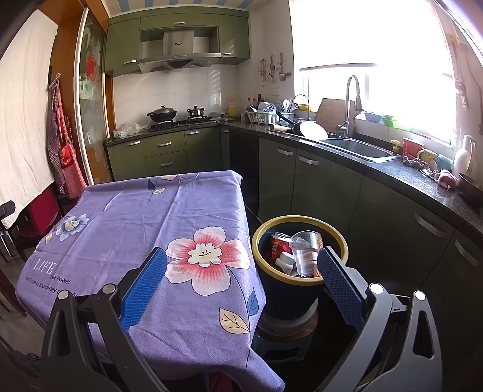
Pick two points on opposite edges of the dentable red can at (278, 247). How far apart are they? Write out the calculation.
Actual size ≈ 4.9 cm
Edge pixels: (270, 247), (290, 247)
Apparent size = 290 − 270 = 20 px
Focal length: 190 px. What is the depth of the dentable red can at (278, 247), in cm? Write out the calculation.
Depth = focal length × actual size / apparent size = 190 × 4.9 / 20 = 46.6 cm
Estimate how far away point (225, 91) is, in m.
2.26
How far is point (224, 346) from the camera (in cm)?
17.6
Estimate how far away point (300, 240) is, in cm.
42.5
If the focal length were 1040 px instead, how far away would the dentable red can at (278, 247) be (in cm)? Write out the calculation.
Depth = focal length × actual size / apparent size = 1040 × 4.9 / 20 = 254.8 cm
